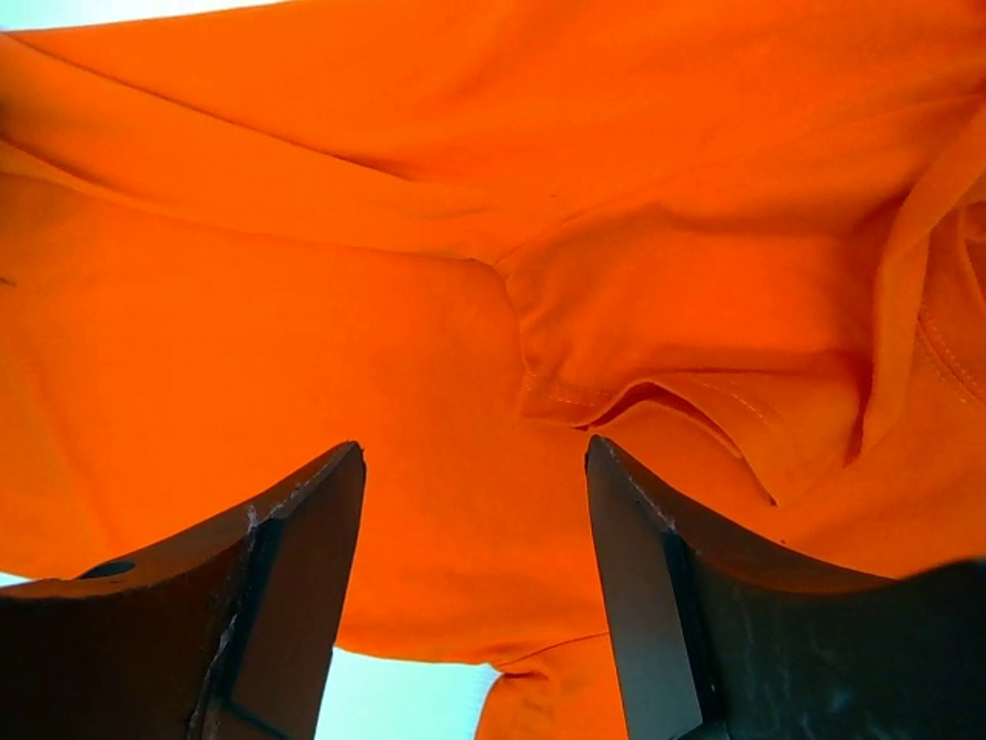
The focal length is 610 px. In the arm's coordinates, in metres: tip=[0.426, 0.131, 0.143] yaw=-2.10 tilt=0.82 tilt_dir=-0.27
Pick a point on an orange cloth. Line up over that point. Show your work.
Orange cloth: at (706, 211)
Spot straight below the gripper: (554, 398)
Offset right in the picture ≈ 0.059 m
Offset up in the picture ≈ 0.070 m
Picture right, in the arm's axes = (cos(yaw), sin(yaw)) = (cos(-2.10), sin(-2.10)) = (-0.505, -0.863)
Picture up, in the arm's axes = (-sin(yaw), cos(yaw)) = (0.863, -0.505)
Move = offset right × picture right + offset up × picture up = 0.059 × (-0.505, -0.863) + 0.070 × (0.863, -0.505) = (0.031, -0.086) m
Goal = tip + move = (0.426, 0.131) + (0.031, -0.086) = (0.457, 0.045) m
Distance to move = √(0.031² + (-0.086)²) = 0.091 m
Lined up before the move (within 0.02 m)? 0.091 ≥ 0.02, so no
